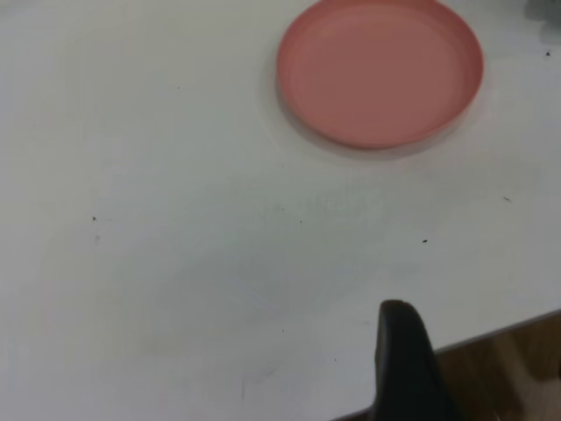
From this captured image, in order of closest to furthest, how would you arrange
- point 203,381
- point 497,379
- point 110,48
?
point 203,381
point 110,48
point 497,379

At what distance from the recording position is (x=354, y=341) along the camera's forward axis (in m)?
0.421

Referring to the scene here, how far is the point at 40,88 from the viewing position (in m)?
0.558

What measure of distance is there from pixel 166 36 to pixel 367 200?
0.288 metres

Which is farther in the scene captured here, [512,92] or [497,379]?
[497,379]

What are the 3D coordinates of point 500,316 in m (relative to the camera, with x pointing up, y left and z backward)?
(-0.078, -0.167, -0.424)

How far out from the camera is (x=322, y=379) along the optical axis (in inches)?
16.13

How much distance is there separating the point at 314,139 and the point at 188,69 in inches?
6.23

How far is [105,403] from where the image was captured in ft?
1.348

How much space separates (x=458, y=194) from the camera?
0.474m

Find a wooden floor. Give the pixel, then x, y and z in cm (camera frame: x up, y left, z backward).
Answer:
[517,369], at (-27.9, -42.1, -98.9)

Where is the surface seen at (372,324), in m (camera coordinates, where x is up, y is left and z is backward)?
(-0.085, -0.068, -0.426)

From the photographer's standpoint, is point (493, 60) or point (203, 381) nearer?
point (203, 381)

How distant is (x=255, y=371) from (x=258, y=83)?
0.935 ft

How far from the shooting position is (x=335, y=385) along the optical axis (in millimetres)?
407

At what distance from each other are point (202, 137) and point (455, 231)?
0.818ft

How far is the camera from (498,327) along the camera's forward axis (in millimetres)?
420

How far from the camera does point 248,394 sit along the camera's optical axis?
0.408 metres
